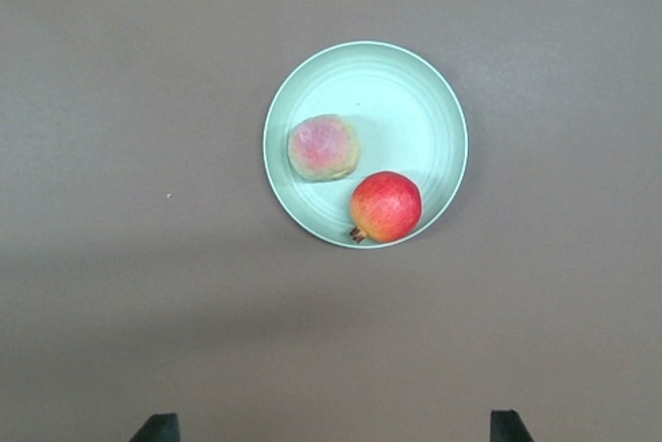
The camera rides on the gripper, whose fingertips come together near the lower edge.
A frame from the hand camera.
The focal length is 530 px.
[request] If the end effector should aim straight at the fruit near x=386, y=200, what in-plane move is needed? Roughly is fine.
[reply] right: 31 millimetres, up: 46 millimetres
[request] How much more must the gripper move forward for its fingers to be level with the fruit near x=386, y=200? Roughly is fine.
[reply] 386 millimetres
